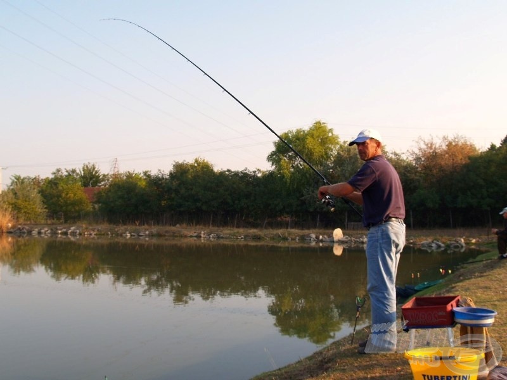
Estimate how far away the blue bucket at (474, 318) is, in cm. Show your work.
Opposite edges: (453, 311), (497, 314)
Actual size ≈ 29.7 cm
Apparent size = √((497 - 453)² + (314 - 311)²) = 44 px
Focal length ≈ 530 px
Depth = focal length × actual size / apparent size = 530 × 29.7 / 44 = 357.8 cm
